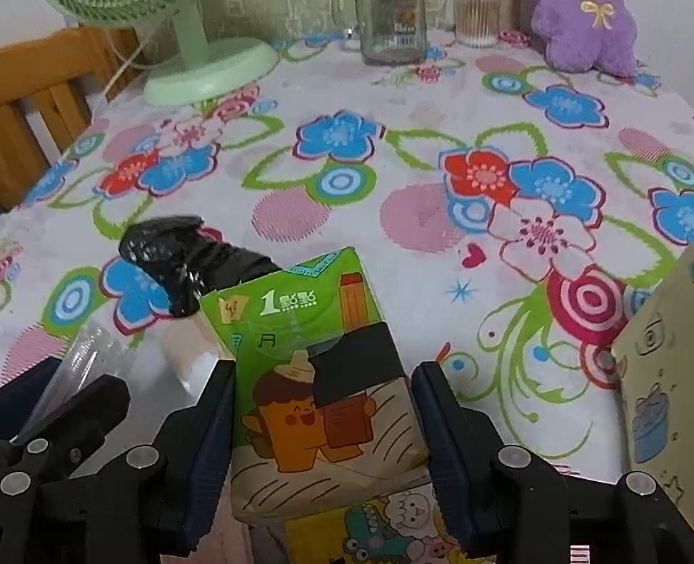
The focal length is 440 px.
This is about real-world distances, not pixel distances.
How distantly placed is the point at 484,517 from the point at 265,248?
0.224 meters

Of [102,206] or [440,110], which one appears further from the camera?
[440,110]

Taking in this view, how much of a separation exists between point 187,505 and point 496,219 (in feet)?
0.803

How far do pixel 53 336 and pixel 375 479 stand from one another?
0.798ft

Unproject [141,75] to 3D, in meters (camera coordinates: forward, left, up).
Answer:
(0.544, 0.300, 0.302)

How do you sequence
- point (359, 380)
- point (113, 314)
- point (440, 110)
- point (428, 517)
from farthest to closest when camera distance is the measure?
point (440, 110)
point (113, 314)
point (428, 517)
point (359, 380)

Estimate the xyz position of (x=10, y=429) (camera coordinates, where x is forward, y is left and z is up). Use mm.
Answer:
(118, 120, -55)

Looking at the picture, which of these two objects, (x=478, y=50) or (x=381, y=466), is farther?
(x=478, y=50)

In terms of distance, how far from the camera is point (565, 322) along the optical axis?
21.1 cm

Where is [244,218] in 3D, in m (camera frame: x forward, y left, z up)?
(0.293, 0.070, 0.043)

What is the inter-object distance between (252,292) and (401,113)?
0.293 meters

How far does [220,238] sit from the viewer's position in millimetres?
283

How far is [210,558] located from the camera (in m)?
0.135

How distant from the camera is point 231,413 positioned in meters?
0.107

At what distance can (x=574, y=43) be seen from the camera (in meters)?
0.385

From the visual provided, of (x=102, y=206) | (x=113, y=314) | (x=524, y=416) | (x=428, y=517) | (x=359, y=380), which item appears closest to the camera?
(x=359, y=380)

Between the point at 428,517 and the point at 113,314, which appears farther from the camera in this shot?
the point at 113,314

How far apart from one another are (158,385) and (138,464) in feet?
0.500

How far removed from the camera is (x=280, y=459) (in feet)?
0.336

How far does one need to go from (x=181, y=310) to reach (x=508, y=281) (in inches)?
7.18

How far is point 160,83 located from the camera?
0.452m

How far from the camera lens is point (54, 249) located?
0.298 m

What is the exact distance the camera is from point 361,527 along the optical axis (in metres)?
0.138
